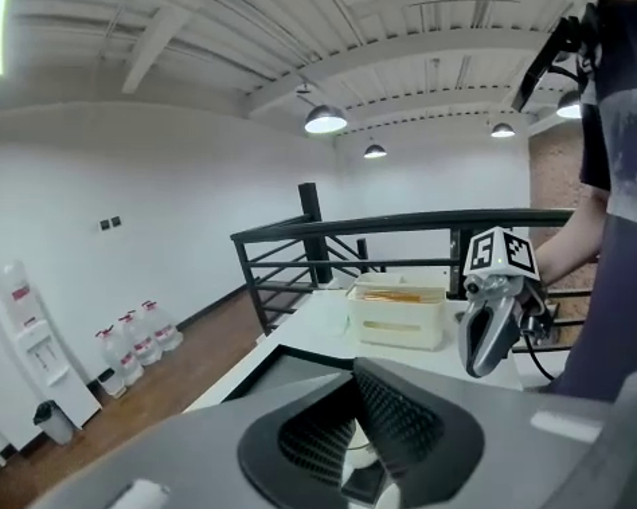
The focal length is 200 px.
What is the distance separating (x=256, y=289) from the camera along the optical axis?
149.7 centimetres

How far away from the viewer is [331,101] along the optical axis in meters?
2.80

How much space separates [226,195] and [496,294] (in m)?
2.92

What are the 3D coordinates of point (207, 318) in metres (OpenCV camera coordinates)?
(-1.356, 0.761, 2.279)

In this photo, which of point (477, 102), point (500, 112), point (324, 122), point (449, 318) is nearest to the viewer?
point (449, 318)

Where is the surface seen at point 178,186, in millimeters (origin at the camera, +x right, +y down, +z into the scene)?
(-1616, -786, 2087)

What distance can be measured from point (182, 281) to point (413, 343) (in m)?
2.51

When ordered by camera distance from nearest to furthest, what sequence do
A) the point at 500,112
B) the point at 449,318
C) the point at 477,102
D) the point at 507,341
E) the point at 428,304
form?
the point at 507,341 < the point at 428,304 < the point at 449,318 < the point at 477,102 < the point at 500,112

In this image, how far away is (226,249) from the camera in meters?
2.62

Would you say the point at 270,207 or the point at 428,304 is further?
the point at 270,207

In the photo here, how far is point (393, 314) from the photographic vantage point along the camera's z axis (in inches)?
14.46

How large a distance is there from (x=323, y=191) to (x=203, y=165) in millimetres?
2528

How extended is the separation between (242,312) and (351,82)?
10.840 ft

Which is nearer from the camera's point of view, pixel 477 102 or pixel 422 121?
pixel 477 102

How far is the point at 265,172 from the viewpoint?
10.150 feet

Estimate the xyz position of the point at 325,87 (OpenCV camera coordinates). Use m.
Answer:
(0.038, -2.334, 2.415)

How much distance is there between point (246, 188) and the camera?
2.83 meters

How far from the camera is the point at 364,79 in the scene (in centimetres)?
225.2

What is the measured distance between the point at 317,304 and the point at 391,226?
1.715 ft

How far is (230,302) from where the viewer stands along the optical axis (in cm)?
260.5

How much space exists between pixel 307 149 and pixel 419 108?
2221mm

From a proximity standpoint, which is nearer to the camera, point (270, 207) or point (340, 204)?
point (270, 207)

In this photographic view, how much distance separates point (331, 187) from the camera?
453.8 centimetres
